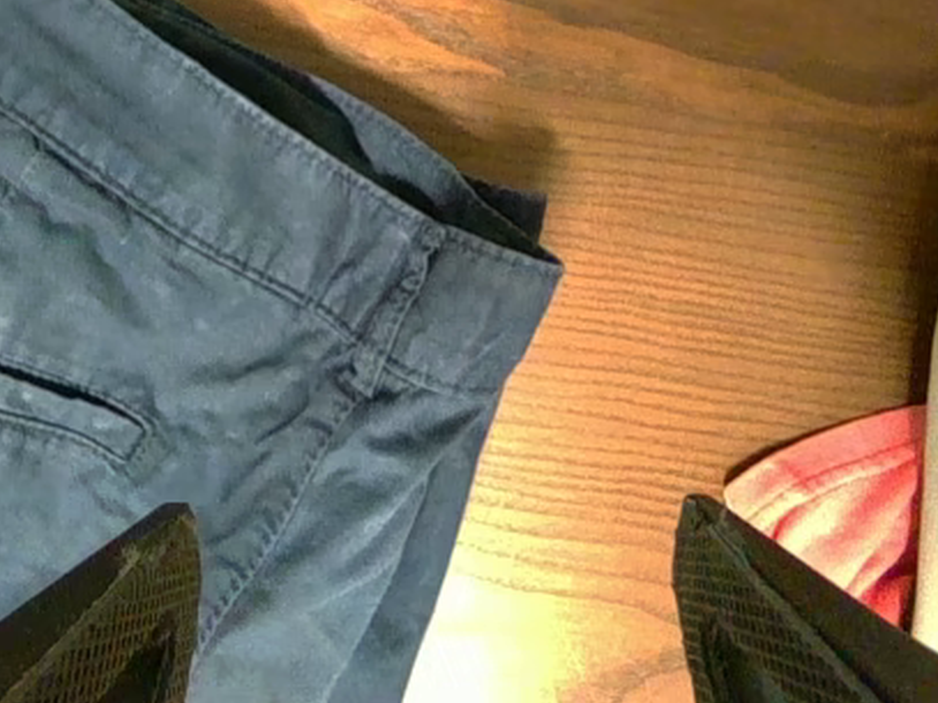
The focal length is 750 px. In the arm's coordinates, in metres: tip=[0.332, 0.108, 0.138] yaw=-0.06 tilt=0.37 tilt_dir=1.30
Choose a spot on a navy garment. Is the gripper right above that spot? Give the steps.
Navy garment: at (169, 291)
Spot straight below the gripper: (396, 369)
Error right in the image ≈ -0.072 m
Error up in the image ≈ 0.025 m
Image right, in the arm's axes = (cos(yaw), sin(yaw)) = (cos(-0.06), sin(-0.06)) = (0.998, -0.060)
Image up, in the arm's axes = (-sin(yaw), cos(yaw)) = (0.060, 0.998)
Move = error right * image right + error up * image up = -0.072 * (0.998, -0.060) + 0.025 * (0.060, 0.998) = (-0.070, 0.029) m
Goal = tip + move = (0.332, 0.108) + (-0.070, 0.029) = (0.262, 0.137) m
Length of the move = sqrt((-0.070)^2 + 0.029^2) = 0.076 m
Lined up (within 0.02 m)? 0.076 >= 0.02, so no
